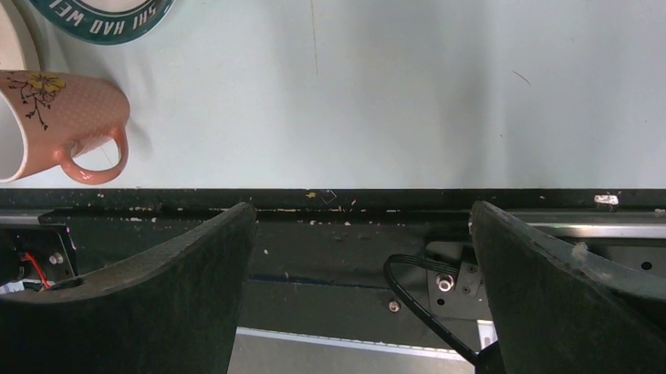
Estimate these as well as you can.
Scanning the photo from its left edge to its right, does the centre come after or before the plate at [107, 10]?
after
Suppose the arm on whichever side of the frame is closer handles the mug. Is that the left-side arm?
yes
